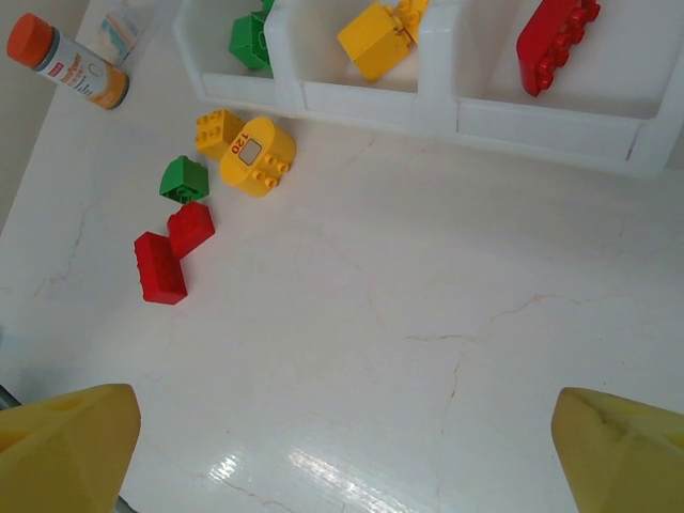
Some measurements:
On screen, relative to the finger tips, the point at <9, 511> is lower.
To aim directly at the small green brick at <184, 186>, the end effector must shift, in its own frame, down.
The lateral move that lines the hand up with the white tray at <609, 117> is 13.3 cm right.
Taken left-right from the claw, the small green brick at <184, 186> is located 14.6 cm left.
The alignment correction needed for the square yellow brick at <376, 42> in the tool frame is 2.2 cm right and 7.5 cm up.
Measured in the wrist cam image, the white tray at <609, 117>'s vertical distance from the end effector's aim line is 4.1 cm up.
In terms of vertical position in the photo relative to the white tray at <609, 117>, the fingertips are further down.
